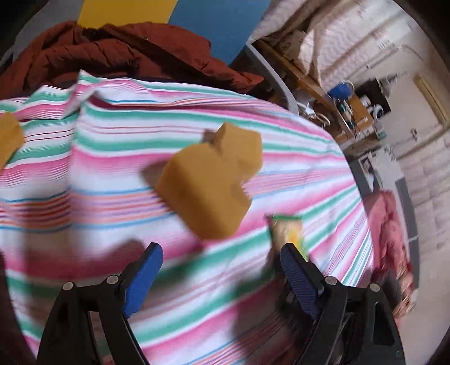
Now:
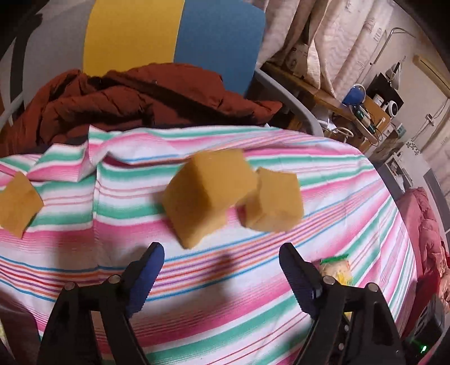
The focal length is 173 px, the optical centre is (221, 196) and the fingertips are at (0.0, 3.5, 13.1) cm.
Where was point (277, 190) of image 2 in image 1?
[239, 142]
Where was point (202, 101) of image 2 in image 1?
[187, 61]
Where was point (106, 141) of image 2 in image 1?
[93, 84]
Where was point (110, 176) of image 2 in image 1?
[92, 114]
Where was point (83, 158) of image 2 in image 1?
[70, 97]
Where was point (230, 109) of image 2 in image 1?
[211, 73]
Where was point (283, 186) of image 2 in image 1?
[246, 141]
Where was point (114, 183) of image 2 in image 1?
[95, 120]
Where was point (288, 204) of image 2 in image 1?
[247, 156]
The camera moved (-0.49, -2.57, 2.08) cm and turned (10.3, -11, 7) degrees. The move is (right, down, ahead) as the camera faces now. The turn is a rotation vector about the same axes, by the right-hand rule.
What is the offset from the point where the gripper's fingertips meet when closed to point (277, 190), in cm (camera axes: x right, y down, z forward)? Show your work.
In image 1: (239, 142)
Lens distortion: too large to triangulate
Depth by eye ≈ 17.3 cm
Right of the camera ≈ 5.8 cm
Down from the camera ≈ -0.6 cm
From the fingertips = (right, down, depth) − fingertips = (5.8, -0.6, 17.3) − (0.0, 3.5, 13.1) = (5.8, -4.1, 4.2) cm
Is that point where the fingertips would close? no
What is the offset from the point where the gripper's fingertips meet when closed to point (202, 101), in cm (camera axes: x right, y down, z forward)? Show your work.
In image 1: (187, 61)
Lens distortion: too large to triangulate
Depth by eye ≈ 27.4 cm
Right of the camera ≈ -3.4 cm
Down from the camera ≈ -16.9 cm
From the fingertips = (right, down, depth) − fingertips = (-3.4, -16.9, 27.4) − (0.0, 3.5, 13.1) = (-3.4, -20.4, 14.3) cm
Is that point where the fingertips would close? no
